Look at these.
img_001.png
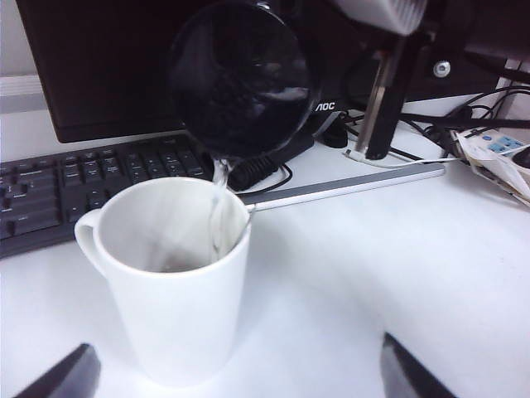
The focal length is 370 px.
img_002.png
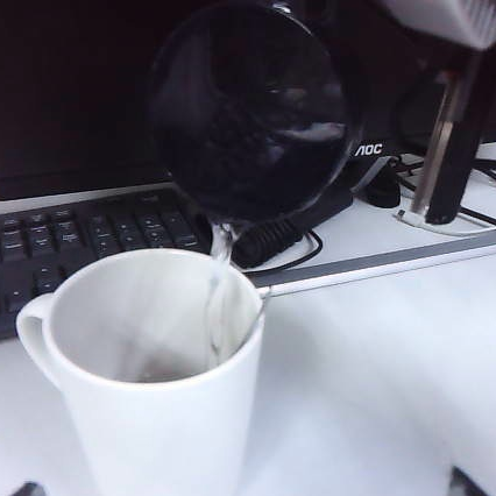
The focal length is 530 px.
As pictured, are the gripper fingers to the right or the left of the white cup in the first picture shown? right
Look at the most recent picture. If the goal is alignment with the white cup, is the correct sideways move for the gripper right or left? left
